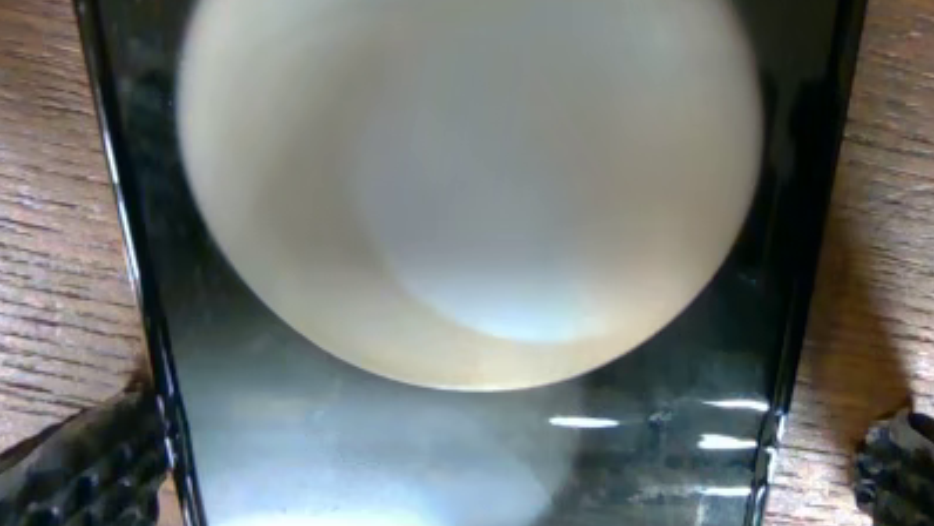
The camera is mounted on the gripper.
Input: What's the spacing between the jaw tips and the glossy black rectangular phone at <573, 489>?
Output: 1.0 cm
